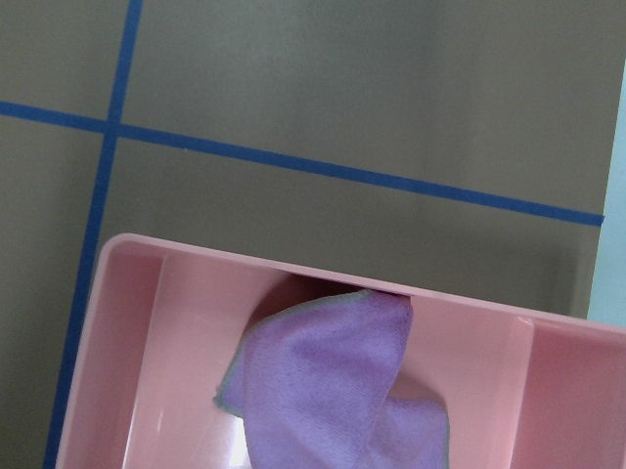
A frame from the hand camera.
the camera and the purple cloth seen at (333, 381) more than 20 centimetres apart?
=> yes
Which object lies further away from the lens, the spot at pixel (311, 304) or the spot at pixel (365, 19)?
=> spot at pixel (365, 19)
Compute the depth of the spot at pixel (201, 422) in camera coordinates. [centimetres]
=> 34.3
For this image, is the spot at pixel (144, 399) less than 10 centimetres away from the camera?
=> no
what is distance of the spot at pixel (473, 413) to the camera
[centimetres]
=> 35.7
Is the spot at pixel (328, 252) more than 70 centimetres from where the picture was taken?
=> no
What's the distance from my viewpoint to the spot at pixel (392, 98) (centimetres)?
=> 36.0
